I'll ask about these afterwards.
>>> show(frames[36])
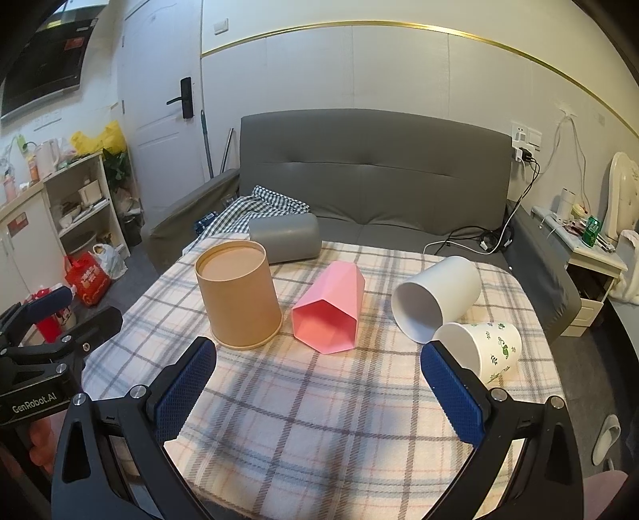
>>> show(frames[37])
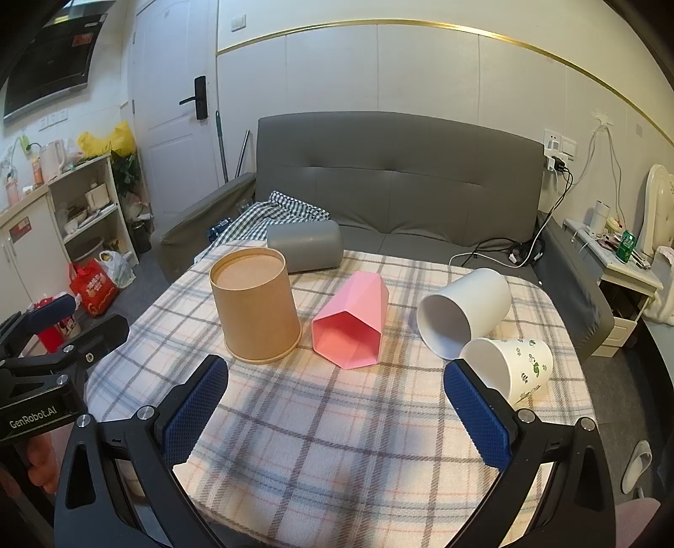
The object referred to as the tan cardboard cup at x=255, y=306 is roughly 118 millimetres long.
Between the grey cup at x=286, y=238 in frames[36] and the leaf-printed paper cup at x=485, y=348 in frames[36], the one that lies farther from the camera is the grey cup.
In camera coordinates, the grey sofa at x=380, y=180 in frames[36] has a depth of 868 millimetres.
